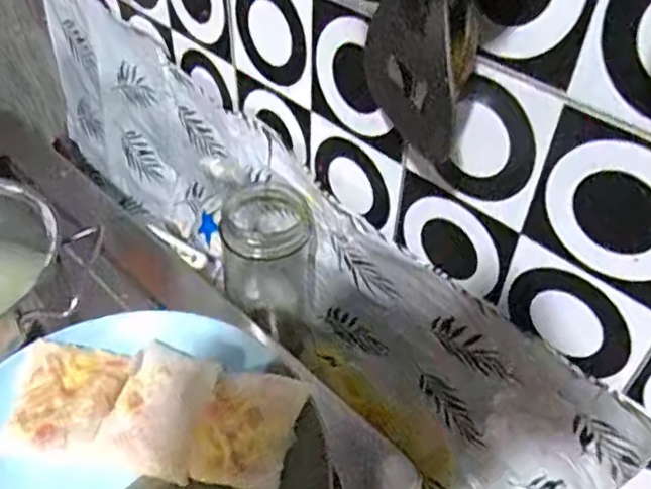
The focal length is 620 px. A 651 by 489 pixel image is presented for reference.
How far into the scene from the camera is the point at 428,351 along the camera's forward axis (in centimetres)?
53.8

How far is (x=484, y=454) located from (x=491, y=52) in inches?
13.97

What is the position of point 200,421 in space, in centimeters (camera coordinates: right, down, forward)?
(-8.8, 12.4, 43.3)

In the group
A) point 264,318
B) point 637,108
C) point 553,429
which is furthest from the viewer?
point 264,318

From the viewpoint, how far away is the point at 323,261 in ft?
1.894

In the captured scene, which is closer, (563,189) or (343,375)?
(563,189)

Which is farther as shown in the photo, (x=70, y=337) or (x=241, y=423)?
(x=70, y=337)

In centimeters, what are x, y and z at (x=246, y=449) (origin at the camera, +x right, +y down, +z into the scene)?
(-5.3, 13.8, 41.6)

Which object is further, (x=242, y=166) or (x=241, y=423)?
(x=242, y=166)

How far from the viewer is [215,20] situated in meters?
0.541

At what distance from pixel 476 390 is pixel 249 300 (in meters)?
0.270

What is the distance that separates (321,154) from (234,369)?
0.185 m

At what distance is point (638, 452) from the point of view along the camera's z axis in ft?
1.300

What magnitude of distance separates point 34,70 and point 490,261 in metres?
0.843

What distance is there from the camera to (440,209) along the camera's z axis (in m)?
0.445

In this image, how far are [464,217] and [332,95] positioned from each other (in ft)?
0.449

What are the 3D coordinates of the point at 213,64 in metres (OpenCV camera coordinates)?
(-0.103, -0.166, 0.569)

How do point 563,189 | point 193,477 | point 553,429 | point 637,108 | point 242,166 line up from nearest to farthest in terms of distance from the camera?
point 637,108
point 563,189
point 193,477
point 553,429
point 242,166

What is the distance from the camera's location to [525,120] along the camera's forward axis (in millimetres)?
361

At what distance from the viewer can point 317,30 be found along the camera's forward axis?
453 millimetres

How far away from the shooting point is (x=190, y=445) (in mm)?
423

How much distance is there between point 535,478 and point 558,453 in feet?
0.176

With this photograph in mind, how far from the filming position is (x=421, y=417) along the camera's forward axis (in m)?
0.585
